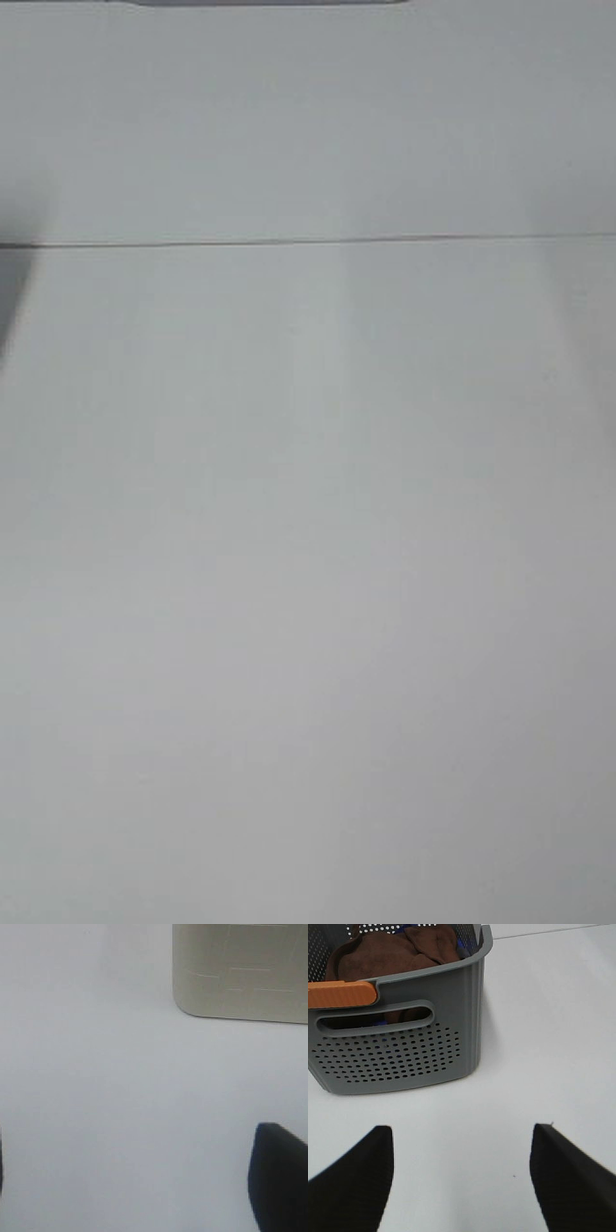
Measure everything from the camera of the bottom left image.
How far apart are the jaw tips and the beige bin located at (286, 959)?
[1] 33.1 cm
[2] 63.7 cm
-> [1] 33.1 cm
